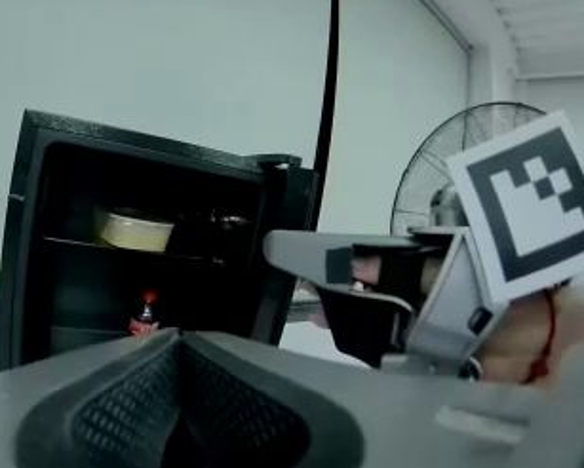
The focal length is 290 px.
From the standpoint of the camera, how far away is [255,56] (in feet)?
3.252

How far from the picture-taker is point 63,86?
1.925 ft

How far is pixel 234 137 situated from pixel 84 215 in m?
0.648

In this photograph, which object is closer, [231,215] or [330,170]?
[231,215]

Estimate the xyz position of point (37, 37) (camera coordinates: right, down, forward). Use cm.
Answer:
(-70.5, -59.4, 49.0)

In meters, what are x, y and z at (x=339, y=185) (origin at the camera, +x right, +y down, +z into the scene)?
(0.221, -0.216, 1.376)

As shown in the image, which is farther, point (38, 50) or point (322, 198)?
point (322, 198)

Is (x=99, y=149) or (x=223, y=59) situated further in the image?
(x=223, y=59)

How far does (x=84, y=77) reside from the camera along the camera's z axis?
0.621 meters

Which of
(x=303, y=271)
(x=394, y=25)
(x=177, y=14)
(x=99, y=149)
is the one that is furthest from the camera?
(x=394, y=25)

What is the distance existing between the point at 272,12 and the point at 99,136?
42.78 inches

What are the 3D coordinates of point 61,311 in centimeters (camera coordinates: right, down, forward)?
(-49.3, 20.0, 50.3)

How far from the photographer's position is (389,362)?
0.170 meters

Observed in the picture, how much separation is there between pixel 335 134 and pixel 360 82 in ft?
1.099

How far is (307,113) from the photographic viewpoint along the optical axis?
3.942 ft

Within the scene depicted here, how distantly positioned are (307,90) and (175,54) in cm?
59.0

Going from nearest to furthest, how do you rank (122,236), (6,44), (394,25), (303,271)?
1. (303,271)
2. (122,236)
3. (6,44)
4. (394,25)

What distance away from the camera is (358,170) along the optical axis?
4.763 ft

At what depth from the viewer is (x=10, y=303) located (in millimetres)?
239

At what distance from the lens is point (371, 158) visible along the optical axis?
1509mm

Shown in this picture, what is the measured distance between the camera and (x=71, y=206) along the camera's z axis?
46.6 cm

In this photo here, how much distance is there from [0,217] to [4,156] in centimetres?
19.3

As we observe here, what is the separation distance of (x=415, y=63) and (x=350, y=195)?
105.2cm
